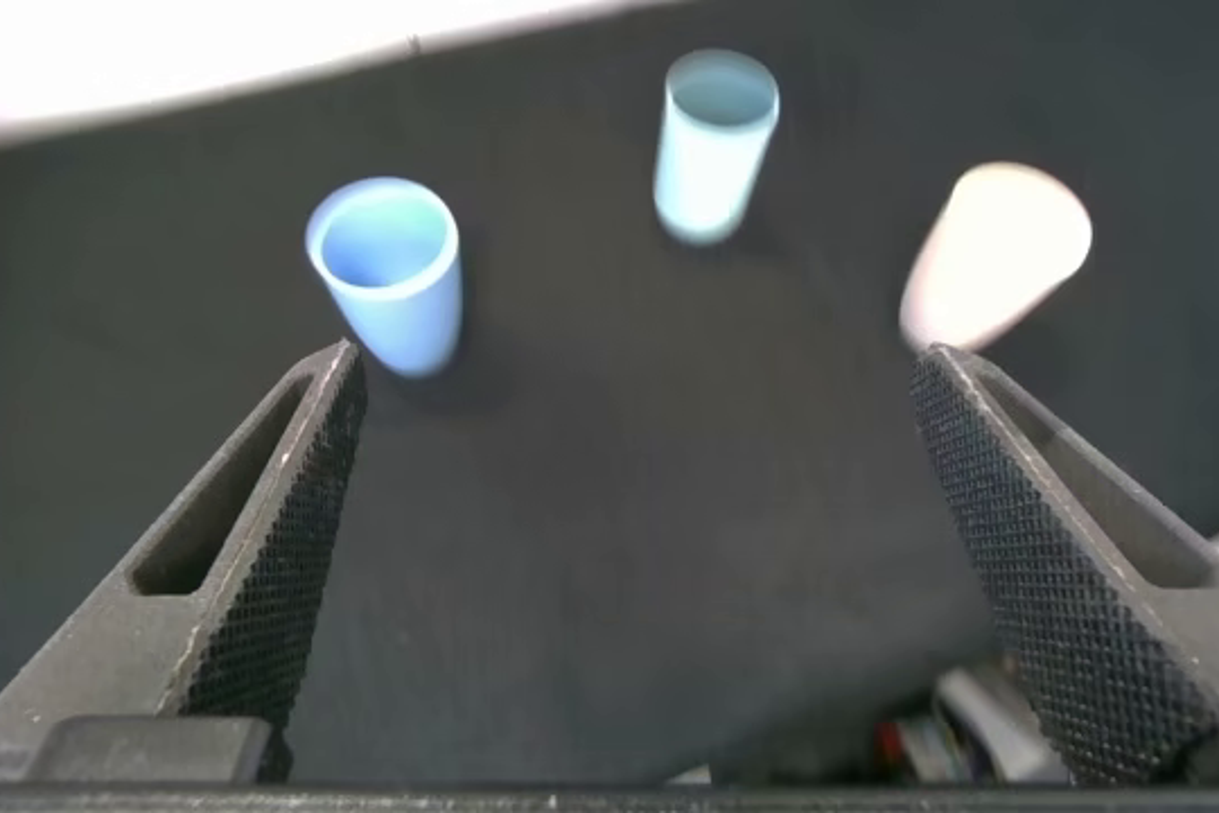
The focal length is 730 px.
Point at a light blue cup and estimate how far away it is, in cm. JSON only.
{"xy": [382, 235], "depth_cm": 43.2}
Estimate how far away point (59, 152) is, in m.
0.560
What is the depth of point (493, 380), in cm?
47.1
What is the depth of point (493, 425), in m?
0.456
